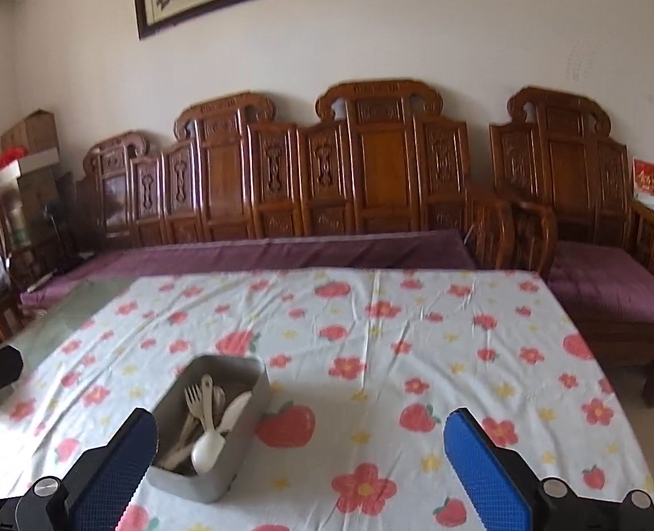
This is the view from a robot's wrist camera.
depth of the surface at (195, 194)
(A) 1585 mm
(B) 3322 mm
A
Has the surface at (366, 296) got more than 1000 mm of space between it and the camera?
(A) Yes
(B) No
B
So how far away from us is the surface at (130, 285) in this picture?
(A) 1899 mm
(B) 1325 mm
(C) 925 mm
C
How far is it from the surface at (195, 194) over to the surface at (121, 74)?
(A) 879 mm
(B) 1928 mm
A
Say the depth of the surface at (121, 74).
(A) 745 mm
(B) 372 mm
(C) 1492 mm
(D) 2989 mm
C
Tell me if the surface at (56, 395) is farther away than the surface at (318, 176).
(A) No
(B) Yes
A
